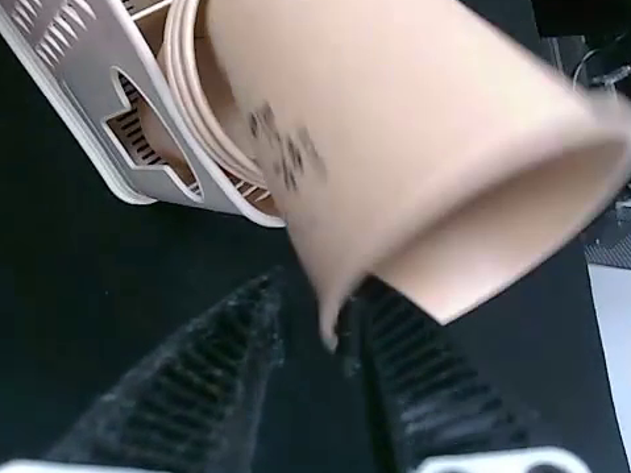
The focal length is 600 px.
what's the real distance the point at (67,135) to the point at (96,436)
Use centimeters. Tell me briefly. Answer: Close to 23.9 centimetres.
Need the farther of the point at (7,307) and the point at (96,436) from the camera. Answer in a sentence. Answer: The point at (7,307), it's more distant.
Please compute the straight-line distance between the point at (517,297) and the point at (420,369). Use centimeters. Tell me briefly. Answer: roughly 43.8 centimetres
Could you check if the point at (67,135) is closer to the camera than 40 centimetres? Answer: yep
Where along the depth axis is the point at (420,369), counting from the camera in centimeters? Tell me briefly. Answer: Estimated at 10.4 centimetres.
What's the distance to the point at (517,297) from the camera position in centimeters? Tell me briefly. Answer: Roughly 51.2 centimetres from the viewpoint.
